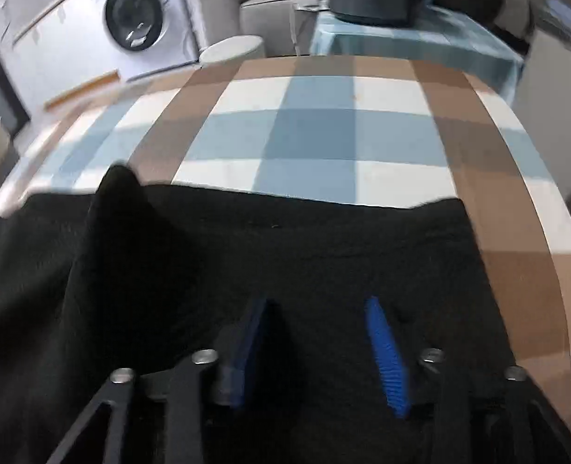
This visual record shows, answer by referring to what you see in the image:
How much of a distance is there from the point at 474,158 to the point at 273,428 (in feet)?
0.683

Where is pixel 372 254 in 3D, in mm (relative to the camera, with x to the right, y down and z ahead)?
(42, 11, 134)

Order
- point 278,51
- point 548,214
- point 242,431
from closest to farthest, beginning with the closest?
point 242,431 < point 548,214 < point 278,51

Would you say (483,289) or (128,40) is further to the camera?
(128,40)

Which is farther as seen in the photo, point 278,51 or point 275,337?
point 278,51

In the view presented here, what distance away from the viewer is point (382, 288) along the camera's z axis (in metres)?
0.126

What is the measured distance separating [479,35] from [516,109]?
1.134ft

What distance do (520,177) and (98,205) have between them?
10.60 inches

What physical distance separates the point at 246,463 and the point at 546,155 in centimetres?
62.4

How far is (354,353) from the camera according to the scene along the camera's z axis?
0.113 meters

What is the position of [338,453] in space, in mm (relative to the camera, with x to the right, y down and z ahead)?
(19, 92, 90)

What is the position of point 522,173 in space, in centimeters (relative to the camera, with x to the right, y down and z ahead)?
(17.4, -4.4, 15.5)

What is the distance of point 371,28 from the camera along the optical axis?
587 mm

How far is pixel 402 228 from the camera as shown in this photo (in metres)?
0.138

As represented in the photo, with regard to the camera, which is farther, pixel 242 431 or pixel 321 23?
pixel 321 23

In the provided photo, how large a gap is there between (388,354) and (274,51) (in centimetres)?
149.9

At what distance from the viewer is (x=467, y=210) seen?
146mm

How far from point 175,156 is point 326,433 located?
206 millimetres

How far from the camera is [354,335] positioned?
11.7cm

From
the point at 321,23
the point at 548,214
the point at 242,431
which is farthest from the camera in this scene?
the point at 321,23

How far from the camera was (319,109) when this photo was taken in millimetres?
214

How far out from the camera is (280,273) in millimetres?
137

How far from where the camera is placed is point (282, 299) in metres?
0.129
